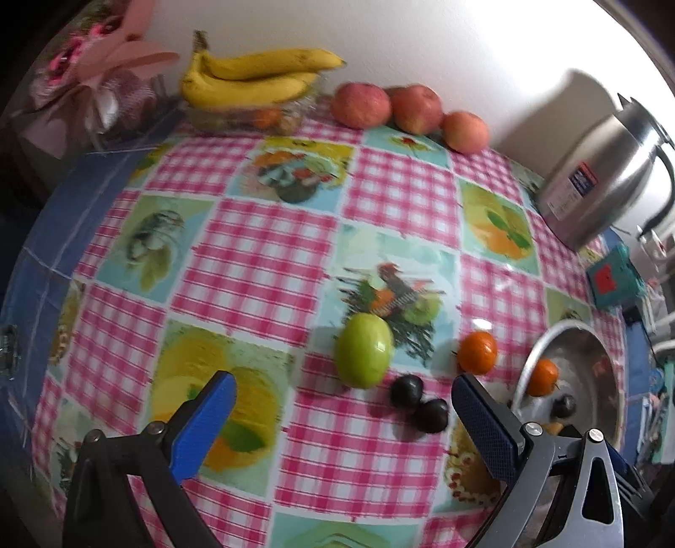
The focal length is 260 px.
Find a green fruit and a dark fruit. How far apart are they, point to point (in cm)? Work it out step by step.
Green fruit: at (364, 347), depth ≈ 15.8 cm
Dark fruit: at (406, 389), depth ≈ 16.6 cm
Offset in the image plane ≈ 4.4 cm
Depth offset = 16.6 - 15.8 = 0.8 cm
Distance = sqrt(offset in the image plane^2 + depth offset^2) = sqrt(4.4^2 + 0.8^2) = 4.5 cm
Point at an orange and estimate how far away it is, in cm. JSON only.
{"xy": [476, 354], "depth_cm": 17.1}
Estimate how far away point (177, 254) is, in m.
0.20
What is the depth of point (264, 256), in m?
0.21
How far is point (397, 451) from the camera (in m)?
0.17
